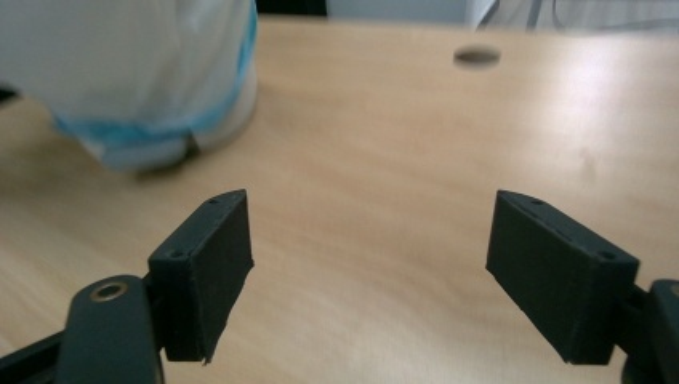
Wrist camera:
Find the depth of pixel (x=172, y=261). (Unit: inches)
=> Around 2.6 inches.
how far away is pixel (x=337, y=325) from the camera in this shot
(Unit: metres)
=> About 0.183 metres.
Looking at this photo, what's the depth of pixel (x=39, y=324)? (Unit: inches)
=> Roughly 8.2 inches from the viewpoint.
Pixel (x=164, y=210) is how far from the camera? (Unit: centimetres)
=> Pixel (x=164, y=210) sits about 26.6 centimetres away.
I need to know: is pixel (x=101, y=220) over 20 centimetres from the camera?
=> yes
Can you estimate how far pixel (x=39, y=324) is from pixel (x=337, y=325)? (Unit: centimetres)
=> ~18.1 centimetres
